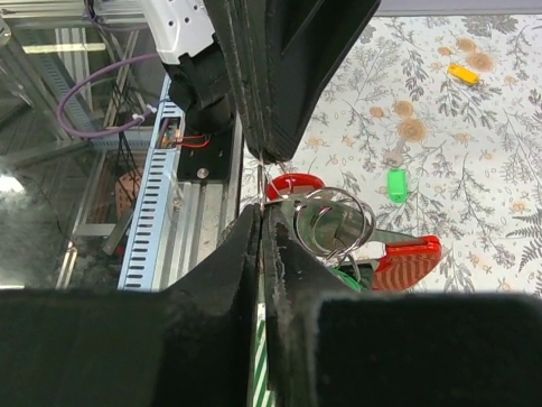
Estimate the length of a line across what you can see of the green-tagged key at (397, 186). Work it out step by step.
Physical size ≈ 4.4 cm
Edges: (397, 169), (397, 202)
Size in the image = 202 - 169 = 33 px
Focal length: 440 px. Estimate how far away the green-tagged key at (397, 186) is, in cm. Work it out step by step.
Depth = focal length * physical size / size in the image = 440 * 4.4 / 33 = 58.7 cm
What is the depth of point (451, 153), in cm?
58.4
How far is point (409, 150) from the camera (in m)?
0.590
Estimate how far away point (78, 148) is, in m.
0.624
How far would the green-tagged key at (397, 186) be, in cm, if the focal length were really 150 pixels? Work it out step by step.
Depth = focal length * physical size / size in the image = 150 * 4.4 / 33 = 20.0 cm
